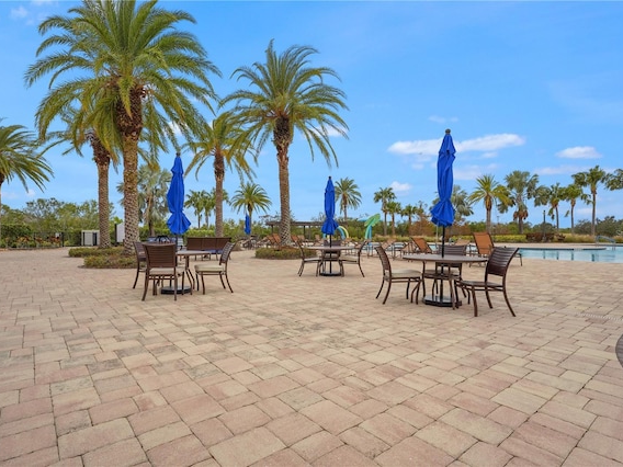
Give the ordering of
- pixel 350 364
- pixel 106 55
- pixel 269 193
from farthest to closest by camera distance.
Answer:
pixel 269 193 > pixel 106 55 > pixel 350 364

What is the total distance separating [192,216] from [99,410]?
184 feet

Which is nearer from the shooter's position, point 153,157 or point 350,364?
point 350,364

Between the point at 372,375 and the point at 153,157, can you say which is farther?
the point at 153,157

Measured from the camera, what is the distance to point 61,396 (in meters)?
2.38

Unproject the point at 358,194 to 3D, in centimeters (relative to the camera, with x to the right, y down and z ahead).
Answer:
(639, -536, 4897)

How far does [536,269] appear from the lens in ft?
34.2

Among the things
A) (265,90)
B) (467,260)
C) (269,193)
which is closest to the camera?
(467,260)

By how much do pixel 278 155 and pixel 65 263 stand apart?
910cm

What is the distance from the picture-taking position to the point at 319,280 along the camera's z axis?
8342mm

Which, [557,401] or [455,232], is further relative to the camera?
[455,232]

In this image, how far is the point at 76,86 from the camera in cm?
1095

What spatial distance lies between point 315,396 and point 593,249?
2727 centimetres

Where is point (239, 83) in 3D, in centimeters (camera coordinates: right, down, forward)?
(-307, -638, 1504)

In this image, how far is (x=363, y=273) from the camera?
30.4ft

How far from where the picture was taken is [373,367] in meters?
2.92

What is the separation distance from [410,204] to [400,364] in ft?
185

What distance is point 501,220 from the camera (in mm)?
46367

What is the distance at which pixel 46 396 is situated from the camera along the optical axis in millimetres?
2390

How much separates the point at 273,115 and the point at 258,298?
11.2 m

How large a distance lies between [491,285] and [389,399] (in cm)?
316

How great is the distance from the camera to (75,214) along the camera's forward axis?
43300mm

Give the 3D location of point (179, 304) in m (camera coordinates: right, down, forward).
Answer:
(-2.07, 1.10, 5.49)
